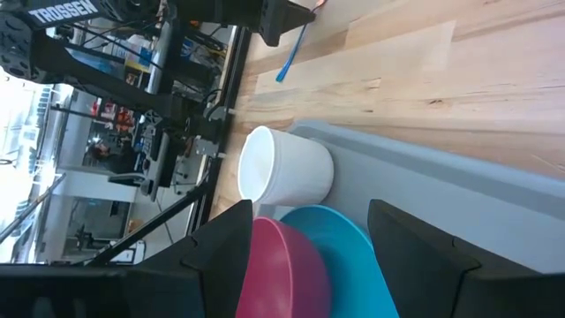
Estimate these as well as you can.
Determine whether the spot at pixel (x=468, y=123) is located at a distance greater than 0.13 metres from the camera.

yes

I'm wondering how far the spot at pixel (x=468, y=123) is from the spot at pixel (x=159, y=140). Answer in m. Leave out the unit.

1.180

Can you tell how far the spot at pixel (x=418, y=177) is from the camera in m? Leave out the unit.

0.248

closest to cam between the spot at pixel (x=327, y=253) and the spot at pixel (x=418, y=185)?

spot at pixel (x=418, y=185)

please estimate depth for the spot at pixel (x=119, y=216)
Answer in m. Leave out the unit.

4.546

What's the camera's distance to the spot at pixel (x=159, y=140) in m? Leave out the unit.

1.198

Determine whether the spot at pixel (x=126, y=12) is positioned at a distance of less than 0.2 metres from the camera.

no

